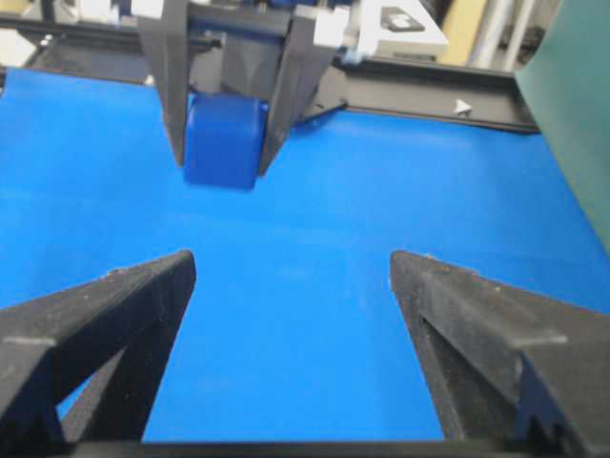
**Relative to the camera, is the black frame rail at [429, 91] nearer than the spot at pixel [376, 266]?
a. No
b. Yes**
a

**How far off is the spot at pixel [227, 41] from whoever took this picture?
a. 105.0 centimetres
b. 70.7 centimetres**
b

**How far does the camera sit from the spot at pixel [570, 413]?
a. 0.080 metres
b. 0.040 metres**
a

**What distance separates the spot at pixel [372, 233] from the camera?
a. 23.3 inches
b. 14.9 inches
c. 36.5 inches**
a

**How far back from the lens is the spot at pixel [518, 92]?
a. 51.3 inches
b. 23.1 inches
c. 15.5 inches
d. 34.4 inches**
d

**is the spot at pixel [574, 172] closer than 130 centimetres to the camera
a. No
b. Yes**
b

